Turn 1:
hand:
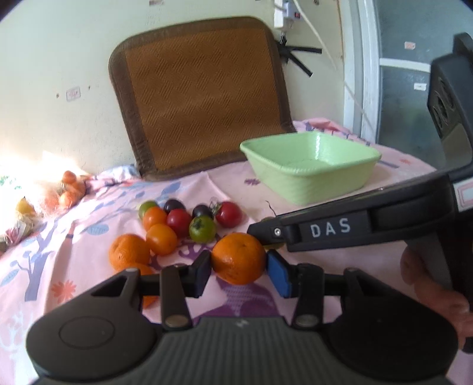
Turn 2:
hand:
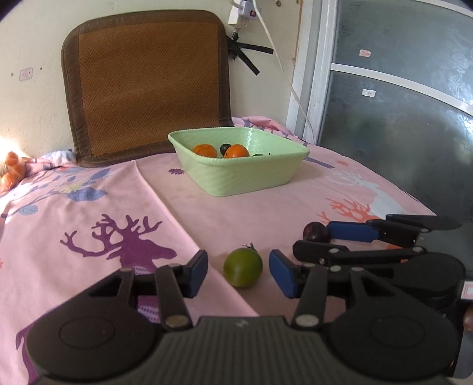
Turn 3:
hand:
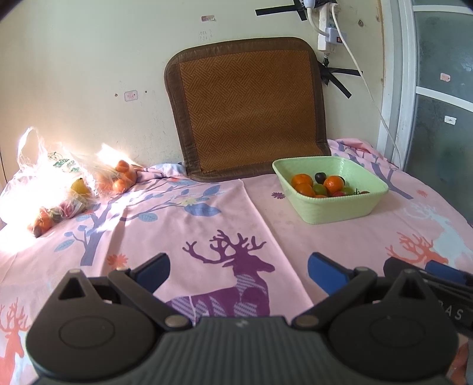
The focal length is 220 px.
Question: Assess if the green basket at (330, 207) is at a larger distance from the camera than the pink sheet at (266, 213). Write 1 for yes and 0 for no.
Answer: 0

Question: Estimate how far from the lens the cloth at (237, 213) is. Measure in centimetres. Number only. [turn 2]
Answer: 24.3

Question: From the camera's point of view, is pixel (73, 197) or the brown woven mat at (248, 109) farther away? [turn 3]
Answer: brown woven mat at (248, 109)

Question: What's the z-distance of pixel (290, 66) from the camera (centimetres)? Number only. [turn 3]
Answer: 46.1

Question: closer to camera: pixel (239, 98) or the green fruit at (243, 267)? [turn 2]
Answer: green fruit at (243, 267)

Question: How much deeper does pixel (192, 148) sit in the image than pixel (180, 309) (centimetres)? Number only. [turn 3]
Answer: 32.3

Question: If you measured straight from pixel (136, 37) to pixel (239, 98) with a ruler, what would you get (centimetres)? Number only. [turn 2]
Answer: 32.9

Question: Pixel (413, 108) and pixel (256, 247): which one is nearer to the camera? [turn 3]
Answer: pixel (256, 247)

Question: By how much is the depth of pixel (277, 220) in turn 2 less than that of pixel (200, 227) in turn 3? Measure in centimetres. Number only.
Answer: 9.1

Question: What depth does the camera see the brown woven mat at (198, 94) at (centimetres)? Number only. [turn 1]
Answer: 42.5

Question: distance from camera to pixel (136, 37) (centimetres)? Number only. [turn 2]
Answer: 32.0

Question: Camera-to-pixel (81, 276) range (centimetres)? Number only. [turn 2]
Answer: 13.7

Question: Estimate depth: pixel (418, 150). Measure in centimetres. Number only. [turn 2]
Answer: 41.1

